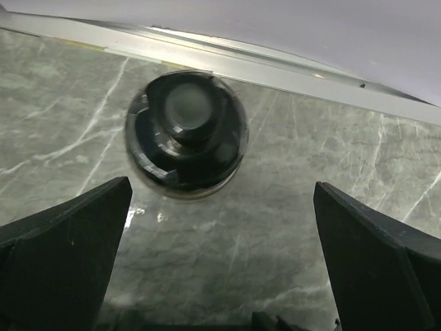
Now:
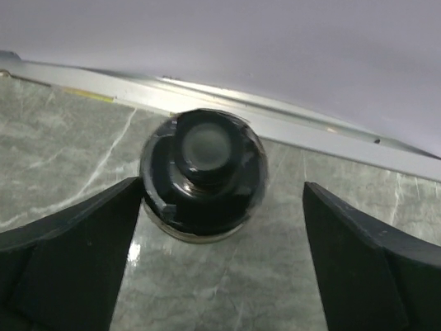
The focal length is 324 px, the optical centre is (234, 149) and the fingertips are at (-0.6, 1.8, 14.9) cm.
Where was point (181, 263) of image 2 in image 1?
[181, 202]
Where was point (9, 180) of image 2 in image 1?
[9, 129]
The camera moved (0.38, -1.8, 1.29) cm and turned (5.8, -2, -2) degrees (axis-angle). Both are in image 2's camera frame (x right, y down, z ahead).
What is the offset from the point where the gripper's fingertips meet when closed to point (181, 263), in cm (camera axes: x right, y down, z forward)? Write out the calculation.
Same point in image 1: (181, 202)
Lens distortion: small
Without the rotation = (181, 202) rotated by (-5.8, 2, 2) degrees = (189, 234)
Disparity in y = 234 - 263 = -29 px
Pixels from centre = 234 - 149 = 85 px
Depth = (focal length · move down - pixels from centre · move ahead) / disparity = (324 · (-1.8) - 85 · 1.29) / (-29) = (-583.2 - 109.65) / (-29) = -692.85 / (-29) = 23.9 cm
Right of the camera = (x - centre x) · depth / focal length = (181 - 234) · 23.9 / 324 = -3.9 cm
Down from the camera = (y - centre y) · depth / focal length = (263 - 149) · 23.9 / 324 = 8.4 cm
Offset = (right, down, depth) - fingertips = (-3.9, 8.4, 23.9) - (-0.6, 1.8, 14.9) = (-3.3, 6.6, 9.0) cm
If I closed now, would that point be between the fingertips? no
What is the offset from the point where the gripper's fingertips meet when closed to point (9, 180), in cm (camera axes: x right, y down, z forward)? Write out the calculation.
Same point in image 1: (9, 129)
Lens distortion: small
Without the rotation = (9, 129) rotated by (-5.8, 2, 2) degrees = (26, 154)
Disparity in y = 154 - 180 = -26 px
Pixels from centre = 154 - 149 = 5 px
Depth = (focal length · move down - pixels from centre · move ahead) / disparity = (324 · (-1.8) - 5 · 1.29) / (-26) = (-583.2 - 6.45) / (-26) = -589.65 / (-26) = 22.7 cm
Right of the camera ≈ -16.0 cm
Down from the camera ≈ 2.2 cm
Offset = (right, down, depth) - fingertips = (-16.0, 2.2, 22.7) - (-0.6, 1.8, 14.9) = (-15.4, 0.4, 7.8) cm
If I closed now, would that point be between the fingertips? no
